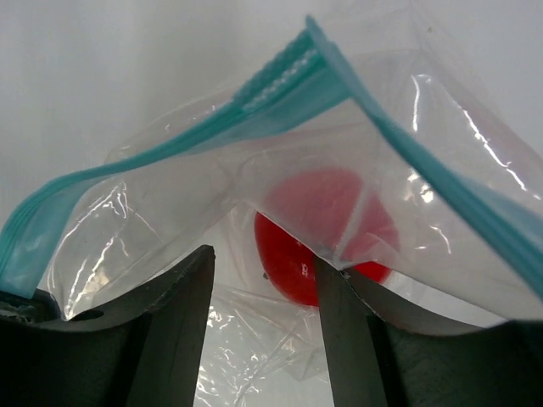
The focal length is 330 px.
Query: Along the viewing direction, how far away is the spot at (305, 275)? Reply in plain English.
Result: The spot at (305, 275) is at a depth of 15.7cm.
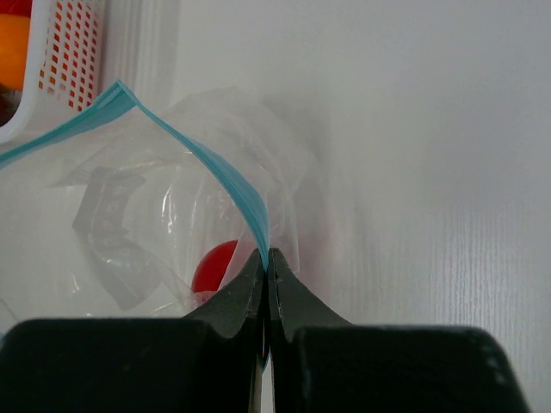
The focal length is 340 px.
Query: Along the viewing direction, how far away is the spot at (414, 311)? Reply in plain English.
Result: The spot at (414, 311) is at a depth of 26.2cm.
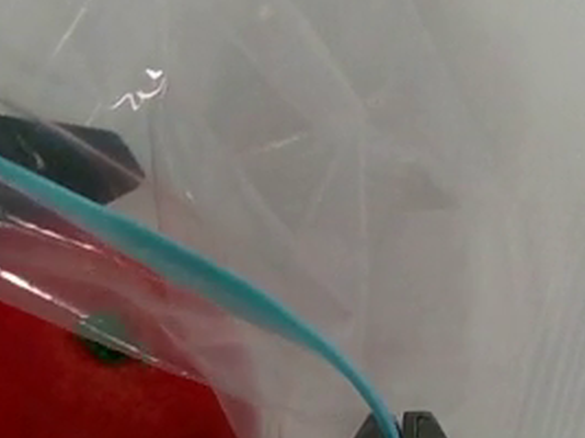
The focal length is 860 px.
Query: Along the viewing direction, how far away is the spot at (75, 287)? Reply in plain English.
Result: The spot at (75, 287) is at a depth of 14.4cm.
